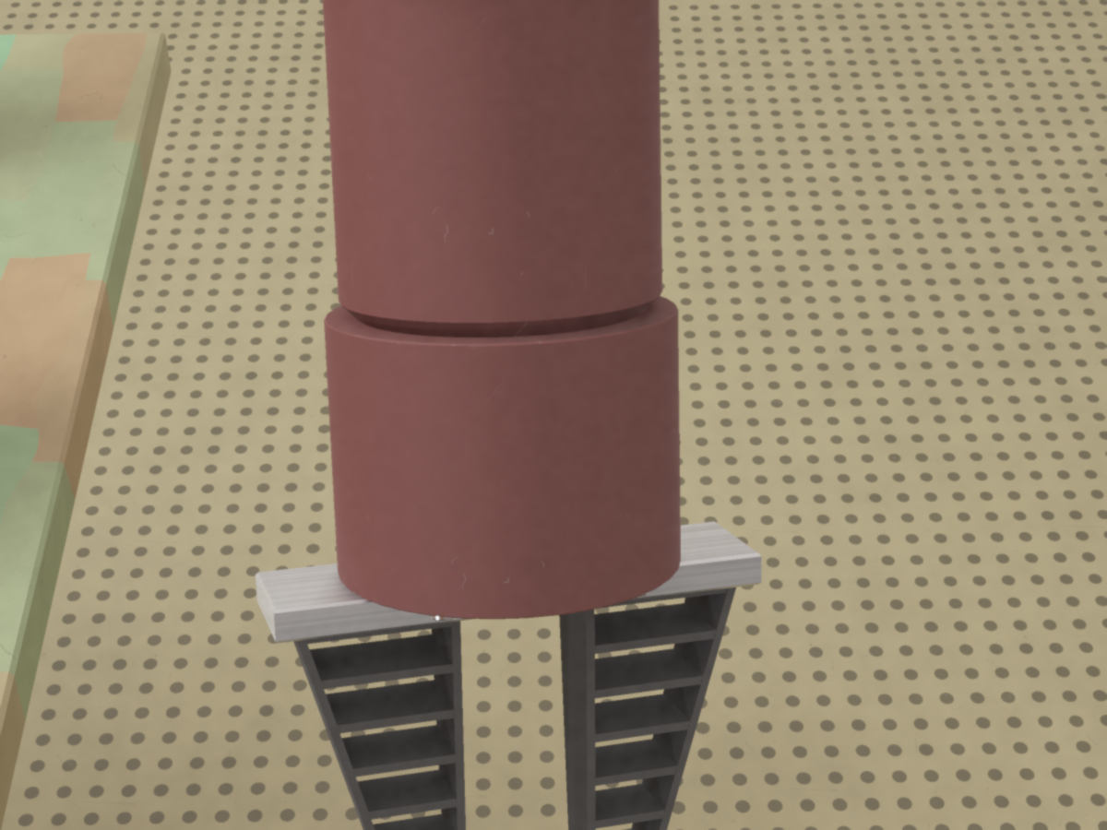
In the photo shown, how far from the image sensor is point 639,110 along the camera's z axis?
0.30 meters

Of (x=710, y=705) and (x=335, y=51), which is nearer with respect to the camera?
(x=335, y=51)

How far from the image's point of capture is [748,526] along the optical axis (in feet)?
6.41

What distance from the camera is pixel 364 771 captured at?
0.33 meters

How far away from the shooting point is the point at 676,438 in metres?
0.33

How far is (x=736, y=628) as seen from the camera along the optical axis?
6.084 feet

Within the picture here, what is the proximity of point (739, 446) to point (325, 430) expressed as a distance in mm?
455

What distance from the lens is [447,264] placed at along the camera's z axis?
11.73 inches

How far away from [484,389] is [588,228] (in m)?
0.03

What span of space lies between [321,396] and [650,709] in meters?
1.77

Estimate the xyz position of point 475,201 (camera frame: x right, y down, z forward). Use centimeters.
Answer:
(-1.2, -3.4, 29.5)

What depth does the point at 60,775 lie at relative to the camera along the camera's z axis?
172.9 cm

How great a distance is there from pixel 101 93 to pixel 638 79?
81.2cm

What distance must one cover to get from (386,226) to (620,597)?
0.240ft

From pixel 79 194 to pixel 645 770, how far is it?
0.72 m

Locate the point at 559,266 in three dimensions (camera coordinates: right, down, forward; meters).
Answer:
(0.001, -0.024, 0.299)

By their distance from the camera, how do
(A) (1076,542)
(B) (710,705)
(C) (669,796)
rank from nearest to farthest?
(C) (669,796) < (B) (710,705) < (A) (1076,542)

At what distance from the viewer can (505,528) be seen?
30.4 centimetres

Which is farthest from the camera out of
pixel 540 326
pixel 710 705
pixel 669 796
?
pixel 710 705

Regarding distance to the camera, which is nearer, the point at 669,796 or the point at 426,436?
the point at 426,436

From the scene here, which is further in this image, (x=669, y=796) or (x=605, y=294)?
(x=669, y=796)

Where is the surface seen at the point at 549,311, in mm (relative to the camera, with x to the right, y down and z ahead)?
(-1, -17, 300)

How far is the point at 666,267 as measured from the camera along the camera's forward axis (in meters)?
2.26
